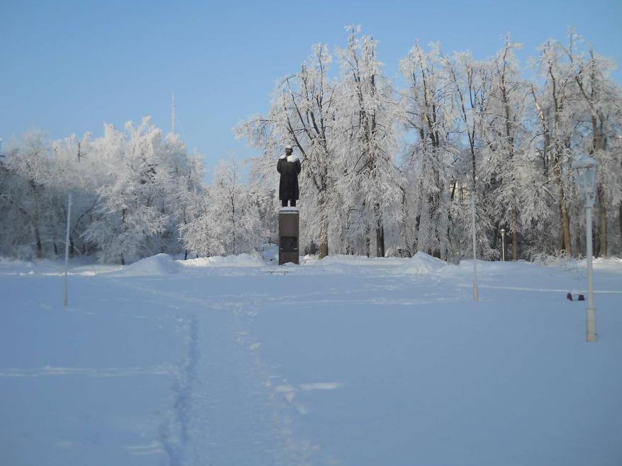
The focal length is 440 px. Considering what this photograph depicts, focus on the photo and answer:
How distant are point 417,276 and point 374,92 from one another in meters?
11.9

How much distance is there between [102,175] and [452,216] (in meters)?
32.1

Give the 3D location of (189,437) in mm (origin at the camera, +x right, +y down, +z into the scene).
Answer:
(-1091, 1833, 3924)

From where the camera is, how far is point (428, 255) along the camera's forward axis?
20340 millimetres

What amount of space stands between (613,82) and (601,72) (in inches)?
59.2

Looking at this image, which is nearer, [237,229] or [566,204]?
[566,204]

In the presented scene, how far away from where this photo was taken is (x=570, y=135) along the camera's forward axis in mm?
24353

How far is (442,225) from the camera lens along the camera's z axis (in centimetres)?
2488

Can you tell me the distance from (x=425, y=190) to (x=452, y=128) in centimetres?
429

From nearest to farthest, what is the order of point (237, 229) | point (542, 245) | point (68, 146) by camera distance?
point (542, 245), point (237, 229), point (68, 146)

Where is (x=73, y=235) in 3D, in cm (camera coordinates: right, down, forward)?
(-2173, 19, 4000)

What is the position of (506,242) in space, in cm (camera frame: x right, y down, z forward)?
(1531, 78, 3458)

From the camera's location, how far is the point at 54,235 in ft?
124

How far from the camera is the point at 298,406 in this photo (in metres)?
4.58

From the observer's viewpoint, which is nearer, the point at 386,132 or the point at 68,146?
the point at 386,132

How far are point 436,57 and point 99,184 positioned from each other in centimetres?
3132

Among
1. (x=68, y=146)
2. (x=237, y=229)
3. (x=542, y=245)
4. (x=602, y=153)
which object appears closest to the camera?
(x=602, y=153)

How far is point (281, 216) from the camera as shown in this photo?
21.7m

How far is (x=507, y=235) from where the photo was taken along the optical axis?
31.9 metres

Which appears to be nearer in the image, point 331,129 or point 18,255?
point 331,129

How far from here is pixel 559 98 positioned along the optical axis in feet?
80.2

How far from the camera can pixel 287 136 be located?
2530 cm

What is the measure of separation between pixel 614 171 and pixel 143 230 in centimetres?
3351
